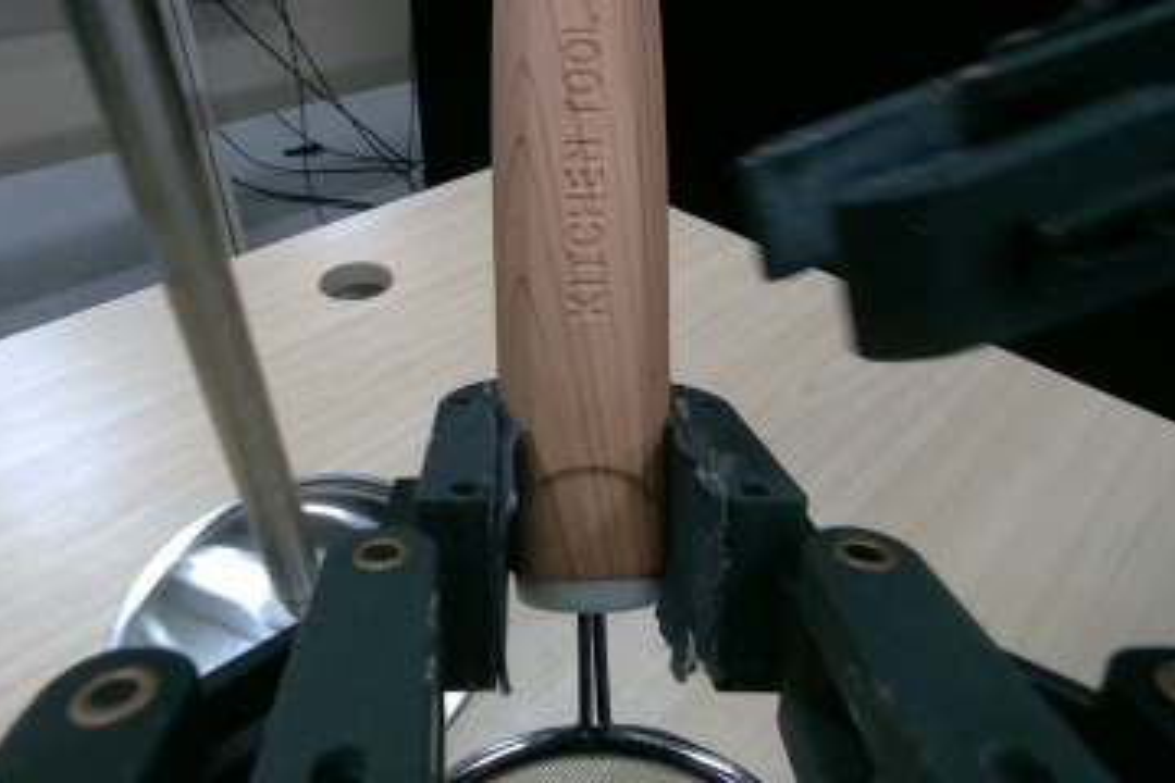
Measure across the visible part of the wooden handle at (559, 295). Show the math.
Physical span ≈ 2.3 cm
Endpoints: (497, 295), (667, 295)
Span in the image = 667 − 497 = 170 px
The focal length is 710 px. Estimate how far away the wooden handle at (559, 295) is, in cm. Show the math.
Distance = focal length × physical span / span in the image = 710 × 2.3 / 170 = 9.6 cm
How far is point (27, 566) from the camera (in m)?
0.295
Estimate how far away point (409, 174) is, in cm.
188.0
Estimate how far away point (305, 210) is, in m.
1.792
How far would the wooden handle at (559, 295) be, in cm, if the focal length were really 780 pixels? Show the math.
Distance = focal length × physical span / span in the image = 780 × 2.3 / 170 = 10.6 cm
